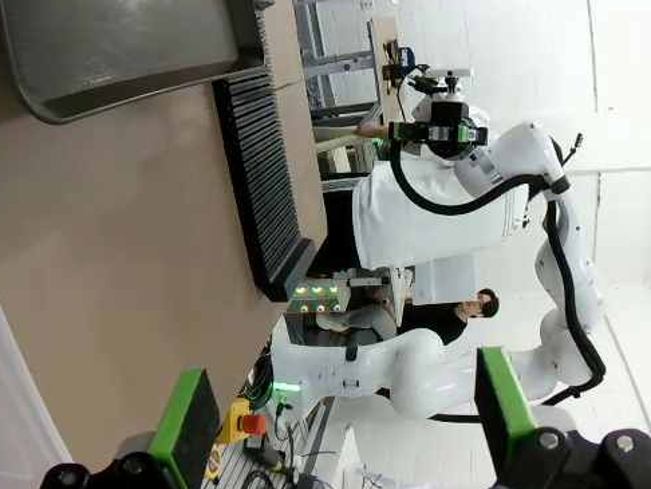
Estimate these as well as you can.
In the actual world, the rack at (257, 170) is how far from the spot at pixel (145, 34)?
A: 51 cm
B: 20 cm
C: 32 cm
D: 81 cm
C
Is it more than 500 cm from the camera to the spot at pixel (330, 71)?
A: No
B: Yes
A
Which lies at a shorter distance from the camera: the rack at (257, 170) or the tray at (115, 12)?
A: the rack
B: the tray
B
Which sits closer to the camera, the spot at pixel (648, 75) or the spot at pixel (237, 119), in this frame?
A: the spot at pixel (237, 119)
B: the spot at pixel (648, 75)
A
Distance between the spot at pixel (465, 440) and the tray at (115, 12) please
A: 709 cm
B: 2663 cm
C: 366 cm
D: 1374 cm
C
